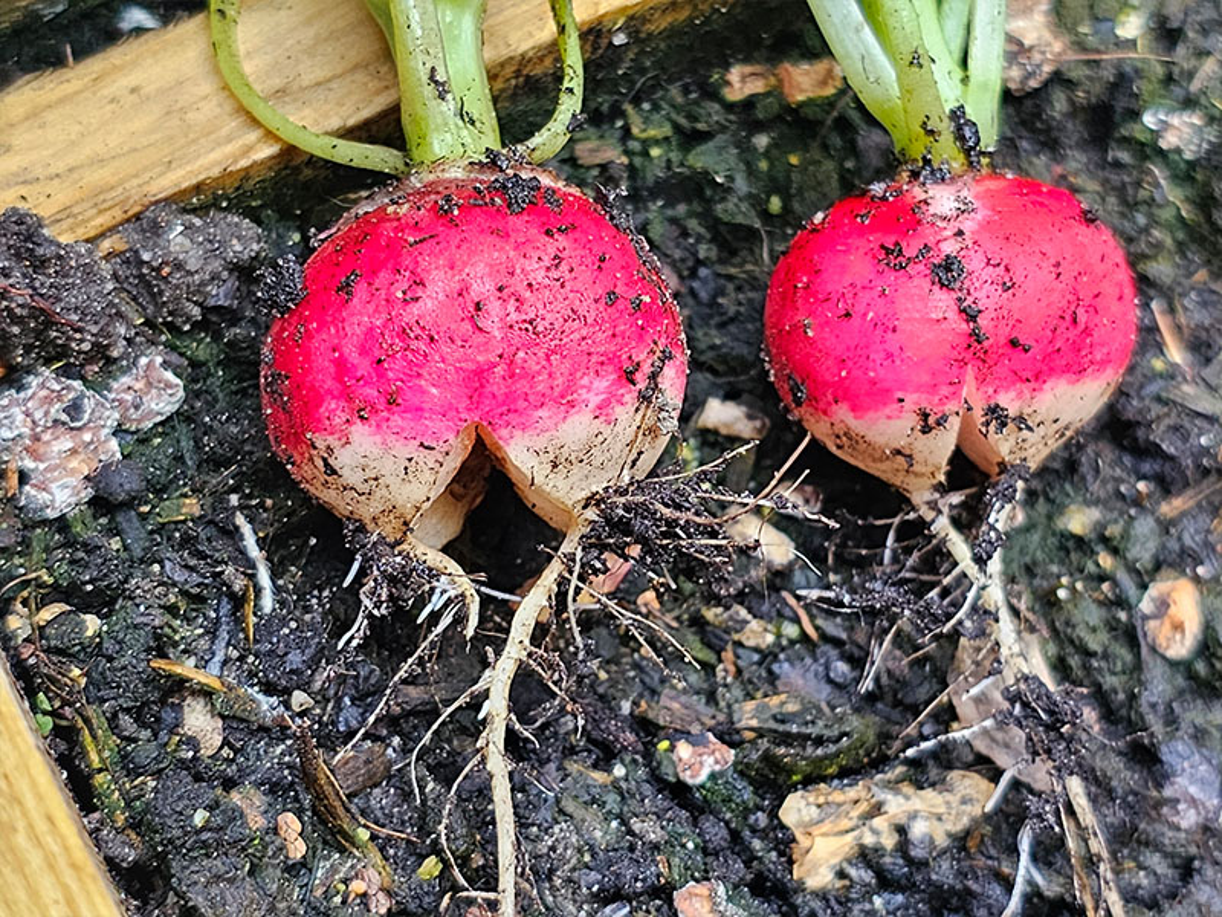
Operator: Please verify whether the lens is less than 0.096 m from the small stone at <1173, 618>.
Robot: No
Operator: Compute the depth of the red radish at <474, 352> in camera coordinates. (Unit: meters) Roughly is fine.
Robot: 0.17 m
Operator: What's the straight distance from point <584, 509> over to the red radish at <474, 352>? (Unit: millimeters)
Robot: 19 mm
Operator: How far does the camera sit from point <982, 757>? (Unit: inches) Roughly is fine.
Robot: 7 in
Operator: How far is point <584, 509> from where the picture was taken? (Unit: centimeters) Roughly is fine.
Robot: 18 cm
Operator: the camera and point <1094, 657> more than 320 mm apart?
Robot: No
